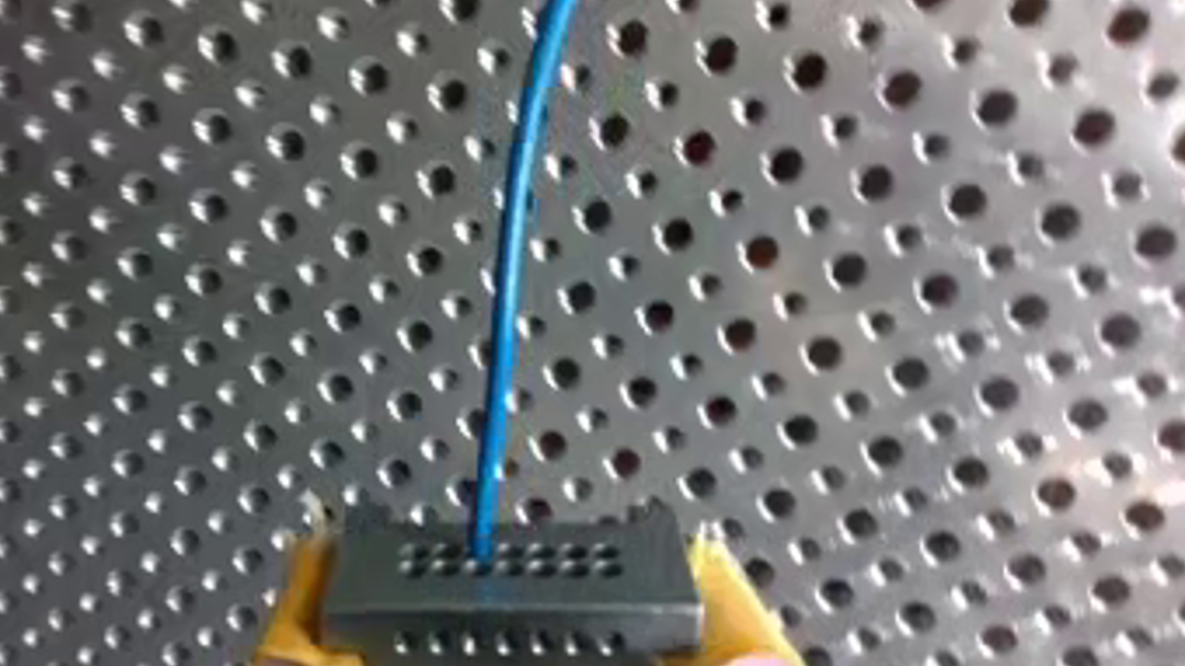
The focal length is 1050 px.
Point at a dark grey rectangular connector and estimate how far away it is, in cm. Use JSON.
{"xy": [580, 604], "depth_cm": 10.9}
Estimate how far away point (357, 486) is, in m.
0.294
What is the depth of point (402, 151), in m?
0.260
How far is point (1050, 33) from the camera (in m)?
0.220
